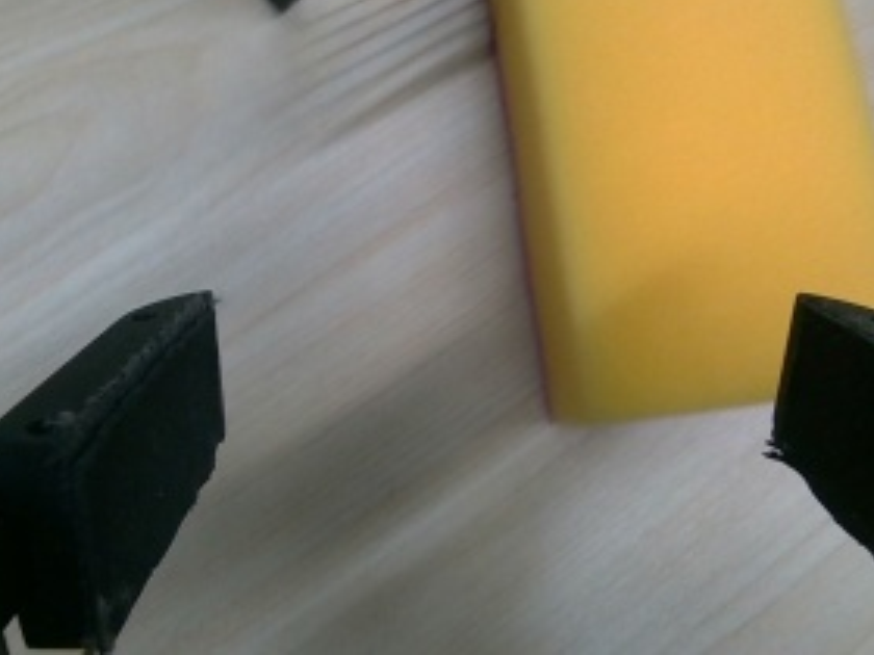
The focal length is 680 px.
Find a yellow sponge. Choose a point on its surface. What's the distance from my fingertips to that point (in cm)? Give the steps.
Where the fingertips would meet: pixel (498, 326), depth ≈ 11.4 cm
Yellow sponge: pixel (700, 154), depth ≈ 13.3 cm
Forward = object depth - fingertip depth = 13.3 - 11.4 = 1.9 cm
Right of the fingertips ≈ 4.2 cm
Down from the fingertips ≈ -3.2 cm
Straight-line distance = sqrt(forward^2 + right^2 + down^2) = sqrt(1.9^2 + 4.2^2 + (-3.2)^2) = 5.6 cm
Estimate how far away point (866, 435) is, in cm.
8.0
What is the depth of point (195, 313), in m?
0.090
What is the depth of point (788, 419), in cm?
9.4
